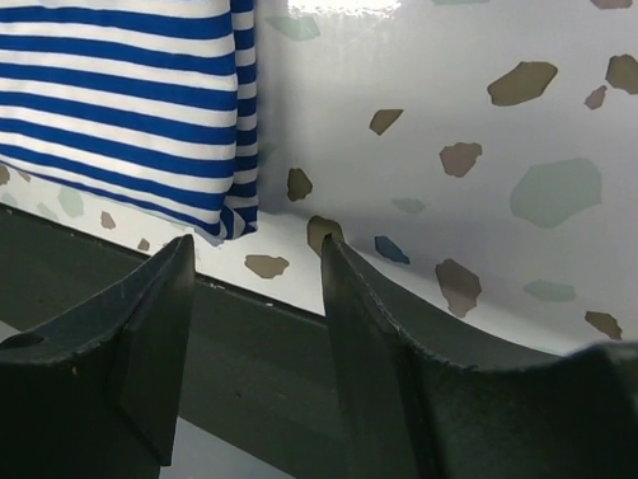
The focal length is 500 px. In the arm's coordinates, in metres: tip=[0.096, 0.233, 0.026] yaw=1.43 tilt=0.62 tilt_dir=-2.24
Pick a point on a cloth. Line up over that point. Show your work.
Cloth: pixel (57, 22)
Going straight down, the gripper lands at: (287, 217)
Offset right in the image ≈ -0.070 m
Offset up in the image ≈ 0.058 m
Image right, in the arm's axes = (cos(yaw), sin(yaw)) = (cos(1.43), sin(1.43)) = (0.140, 0.990)
Image up, in the arm's axes = (-sin(yaw), cos(yaw)) = (-0.990, 0.140)
Move = offset right · image right + offset up · image up = -0.070 · (0.140, 0.990) + 0.058 · (-0.990, 0.140) = (-0.067, -0.061) m
Goal = tip + move = (0.096, 0.233) + (-0.067, -0.061) = (0.029, 0.172) m
Distance to move = √((-0.067)² + (-0.061)²) = 0.091 m
Lined up before moving (within 0.02 m)? 0.091 ≥ 0.02, so no
